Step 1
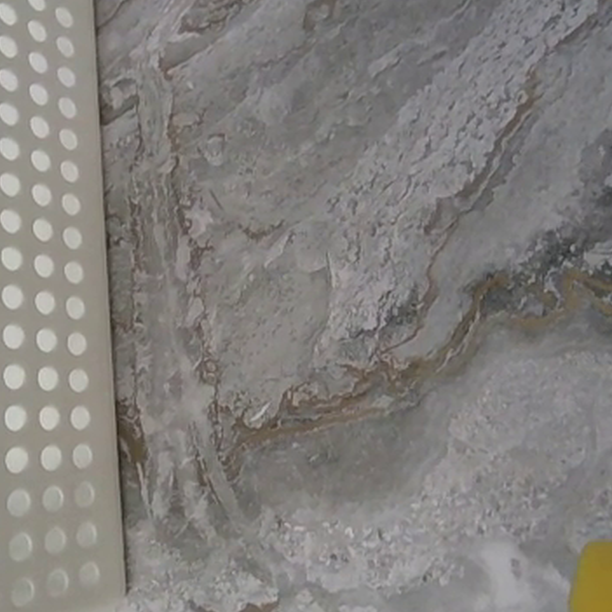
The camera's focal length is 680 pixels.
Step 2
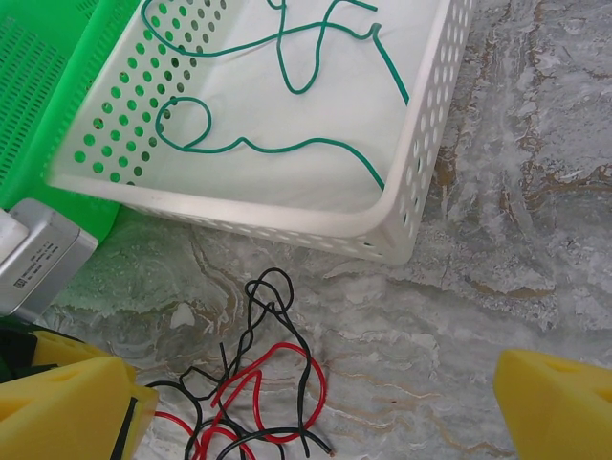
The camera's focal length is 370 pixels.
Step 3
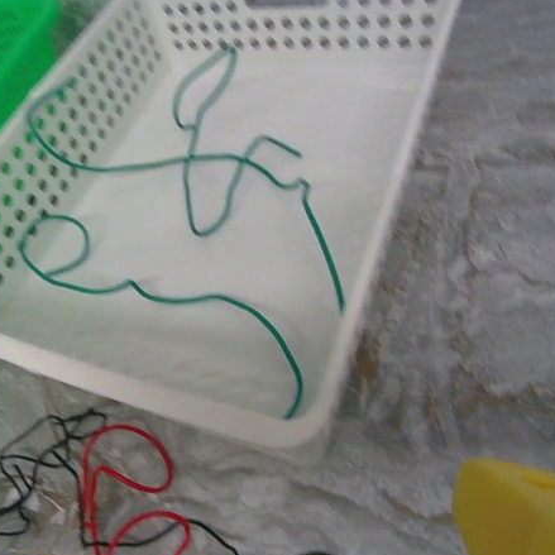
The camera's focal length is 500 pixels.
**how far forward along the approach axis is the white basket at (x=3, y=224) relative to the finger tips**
0.252 m.

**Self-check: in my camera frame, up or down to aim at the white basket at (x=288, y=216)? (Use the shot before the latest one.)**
Up.

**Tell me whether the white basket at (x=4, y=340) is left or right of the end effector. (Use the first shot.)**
Left.

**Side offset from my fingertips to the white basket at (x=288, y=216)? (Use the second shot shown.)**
0.009 m left.

